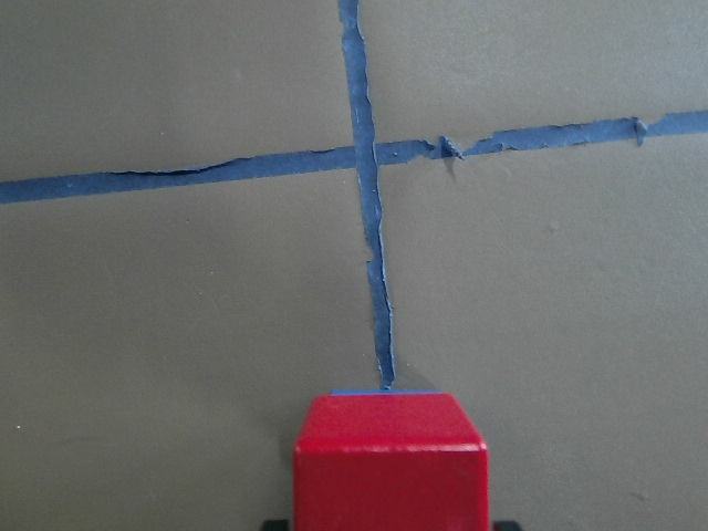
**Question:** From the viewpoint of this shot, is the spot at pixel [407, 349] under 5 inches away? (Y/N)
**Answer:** N

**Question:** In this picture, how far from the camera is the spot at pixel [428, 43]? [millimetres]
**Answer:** About 235 millimetres

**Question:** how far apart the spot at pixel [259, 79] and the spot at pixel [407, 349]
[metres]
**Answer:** About 0.140 metres

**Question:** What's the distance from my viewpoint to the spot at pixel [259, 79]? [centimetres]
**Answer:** About 23.4 centimetres

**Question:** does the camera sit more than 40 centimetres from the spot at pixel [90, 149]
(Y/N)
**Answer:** N

